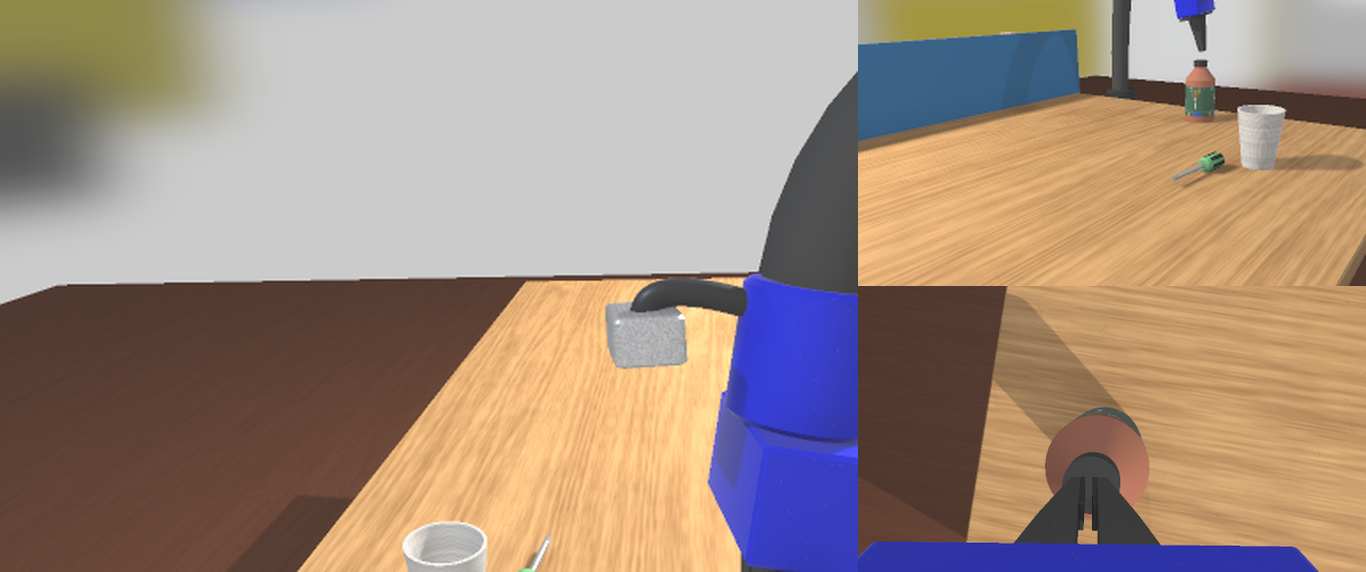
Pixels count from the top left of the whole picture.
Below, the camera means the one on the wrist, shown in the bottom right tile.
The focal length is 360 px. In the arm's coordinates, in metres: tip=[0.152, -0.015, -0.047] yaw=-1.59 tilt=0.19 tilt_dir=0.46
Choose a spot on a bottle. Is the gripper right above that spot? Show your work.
Bottle: at (1106, 444)
Going straight down, the gripper lands at: (1092, 477)
Gap right in the image ≈ 0.006 m
Gap up in the image ≈ 0.014 m
Image right, in the arm's axes = (cos(yaw), sin(yaw)) = (cos(-1.59), sin(-1.59)) = (-0.019, -1.000)
Image up, in the arm's axes = (-sin(yaw), cos(yaw)) = (1.000, -0.019)
Move = gap right × image right + gap up × image up = 0.006 × (-0.019, -1.000) + 0.014 × (1.000, -0.019) = (0.014, -0.006) m
Goal = tip + move = (0.152, -0.015) + (0.014, -0.006) = (0.166, -0.021) m
Length of the move = √(0.014² + (-0.006)²) = 0.015 m
Lined up (within 0.02 m)? 0.015 < 0.02, so yes
